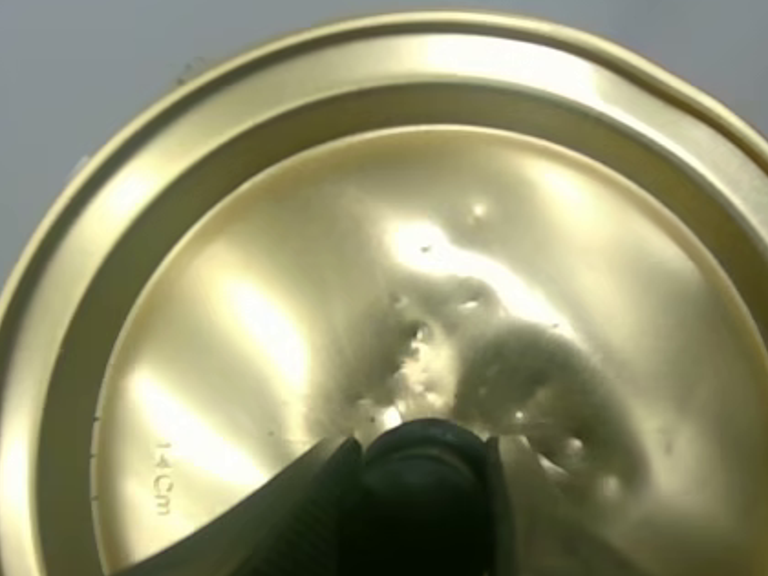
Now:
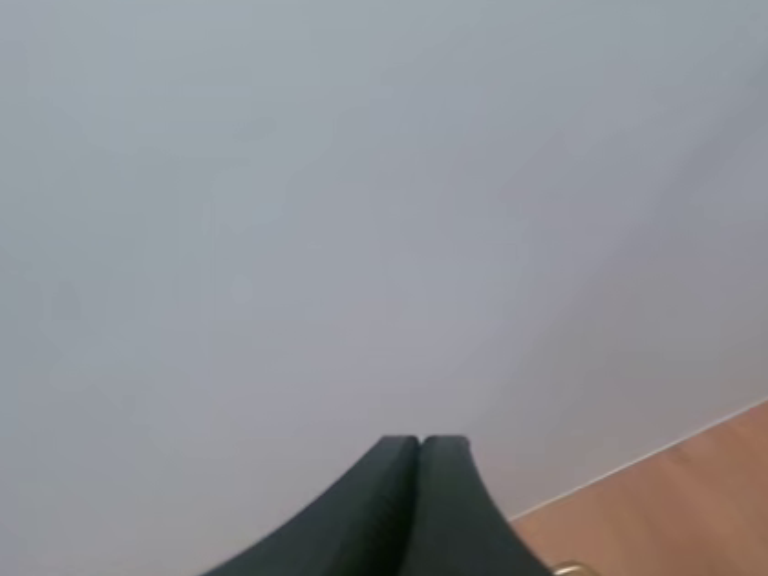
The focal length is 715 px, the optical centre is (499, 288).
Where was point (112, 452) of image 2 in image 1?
hidden
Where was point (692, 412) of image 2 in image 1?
hidden
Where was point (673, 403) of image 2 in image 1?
hidden
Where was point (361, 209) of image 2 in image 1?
hidden
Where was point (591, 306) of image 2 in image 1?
hidden
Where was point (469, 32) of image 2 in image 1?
out of view
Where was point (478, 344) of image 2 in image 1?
hidden
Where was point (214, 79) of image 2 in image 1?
[55, 87]
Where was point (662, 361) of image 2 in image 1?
hidden
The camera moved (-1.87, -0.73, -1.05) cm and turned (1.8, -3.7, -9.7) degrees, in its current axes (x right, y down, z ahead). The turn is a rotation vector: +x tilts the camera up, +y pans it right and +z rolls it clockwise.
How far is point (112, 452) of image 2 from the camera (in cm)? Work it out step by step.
In image 1: hidden, so can't triangulate
Depth ≈ 38.0 cm
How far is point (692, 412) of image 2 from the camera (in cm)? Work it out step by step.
In image 1: hidden, so can't triangulate
Depth ≈ 54.7 cm
